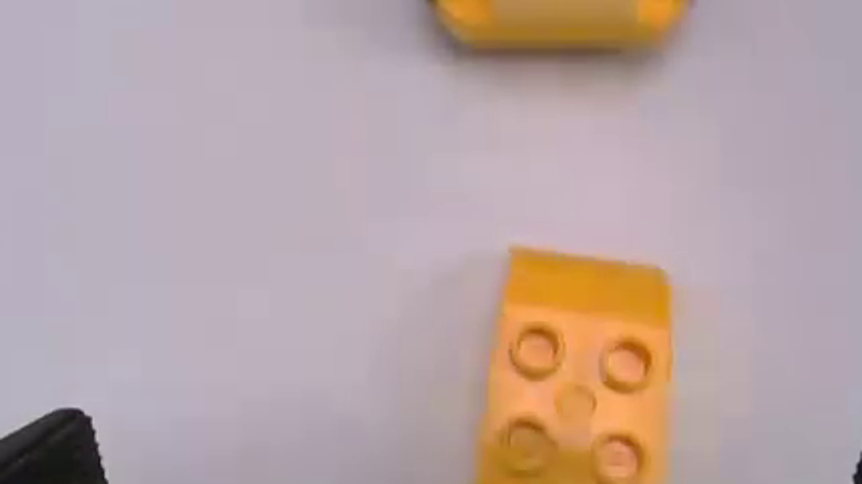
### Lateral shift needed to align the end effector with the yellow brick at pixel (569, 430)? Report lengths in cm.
I'd say 1.5 centimetres right.

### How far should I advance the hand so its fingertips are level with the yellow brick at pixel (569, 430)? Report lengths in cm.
Close to 2.8 centimetres.

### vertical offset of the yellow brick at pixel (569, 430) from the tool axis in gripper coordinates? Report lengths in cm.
Go 2.5 centimetres down.

